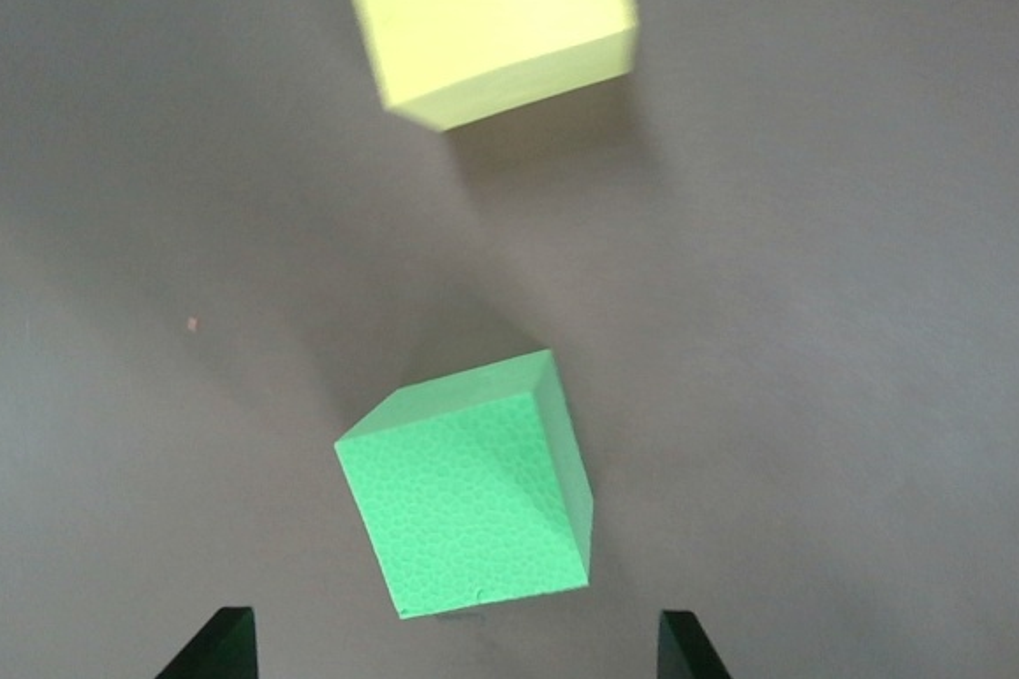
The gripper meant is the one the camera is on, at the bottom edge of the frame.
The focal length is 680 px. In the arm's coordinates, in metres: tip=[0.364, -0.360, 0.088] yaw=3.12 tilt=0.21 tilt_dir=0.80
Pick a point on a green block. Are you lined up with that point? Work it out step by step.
Green block: at (465, 470)
Spot straight below the gripper: (480, 579)
Offset right in the picture ~ -0.004 m
Offset up in the picture ~ 0.033 m
Picture right, in the arm's axes = (cos(yaw), sin(yaw)) = (cos(3.12), sin(3.12)) = (-1.000, 0.022)
Picture up, in the arm's axes = (-sin(yaw), cos(yaw)) = (-0.022, -1.000)
Move = offset right * picture right + offset up * picture up = -0.004 * (-1.000, 0.022) + 0.033 * (-0.022, -1.000) = (0.003, -0.033) m
Target = tip + move = (0.364, -0.360) + (0.003, -0.033) = (0.367, -0.393) m
Distance to move = sqrt(0.003**2 + (-0.033)**2) = 0.033 m
Lined up (within 0.02 m)? 0.033 >= 0.02, so no
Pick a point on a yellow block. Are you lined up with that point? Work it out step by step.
Yellow block: at (472, 41)
Spot straight below the gripper: (480, 579)
Offset right in the picture ~ 0.001 m
Offset up in the picture ~ 0.142 m
Picture right, in the arm's axes = (cos(yaw), sin(yaw)) = (cos(3.12), sin(3.12)) = (-1.000, 0.022)
Picture up, in the arm's axes = (-sin(yaw), cos(yaw)) = (-0.022, -1.000)
Move = offset right * picture right + offset up * picture up = 0.001 * (-1.000, 0.022) + 0.142 * (-0.022, -1.000) = (-0.004, -0.142) m
Target = tip + move = (0.364, -0.360) + (-0.004, -0.142) = (0.360, -0.502) m
Distance to move = sqrt((-0.004)**2 + (-0.142)**2) = 0.142 m
Lined up (within 0.02 m)? 0.142 >= 0.02, so no
